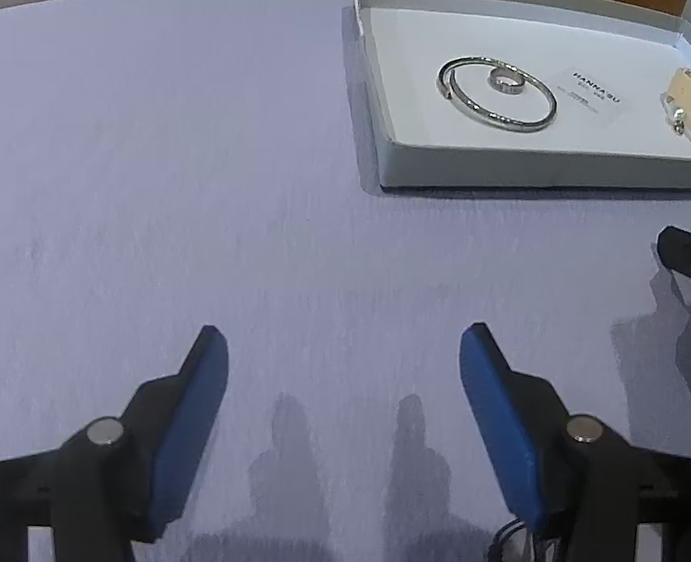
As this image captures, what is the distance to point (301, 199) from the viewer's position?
0.20 m

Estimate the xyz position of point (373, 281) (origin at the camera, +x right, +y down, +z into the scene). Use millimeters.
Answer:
(10, 0, 183)

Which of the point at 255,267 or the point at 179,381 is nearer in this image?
the point at 179,381

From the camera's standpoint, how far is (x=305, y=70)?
0.26 meters

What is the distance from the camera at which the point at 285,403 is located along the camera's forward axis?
0.510ft

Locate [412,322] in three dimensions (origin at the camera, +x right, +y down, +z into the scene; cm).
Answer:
(2.4, 1.5, 17.4)

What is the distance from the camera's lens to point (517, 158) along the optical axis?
0.19 m

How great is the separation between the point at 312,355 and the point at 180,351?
4.6 cm

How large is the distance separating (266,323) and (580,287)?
126 mm

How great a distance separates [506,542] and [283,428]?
0.263ft

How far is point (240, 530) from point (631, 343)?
15.8 cm

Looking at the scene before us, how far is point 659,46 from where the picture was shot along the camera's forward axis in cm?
31.8

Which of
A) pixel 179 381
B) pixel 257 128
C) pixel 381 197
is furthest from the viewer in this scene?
pixel 257 128

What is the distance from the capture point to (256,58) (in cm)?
26.6

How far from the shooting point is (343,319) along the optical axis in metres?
0.17

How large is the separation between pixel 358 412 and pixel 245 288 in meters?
0.06

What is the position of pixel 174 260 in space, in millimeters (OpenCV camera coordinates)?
(-67, -7, 184)

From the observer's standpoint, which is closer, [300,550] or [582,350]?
[300,550]

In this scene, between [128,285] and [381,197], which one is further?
[381,197]

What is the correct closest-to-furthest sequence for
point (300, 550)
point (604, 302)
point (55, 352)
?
point (300, 550)
point (55, 352)
point (604, 302)

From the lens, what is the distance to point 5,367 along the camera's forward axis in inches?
5.95

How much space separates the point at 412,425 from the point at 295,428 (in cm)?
3.8

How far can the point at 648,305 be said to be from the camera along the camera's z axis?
181 mm
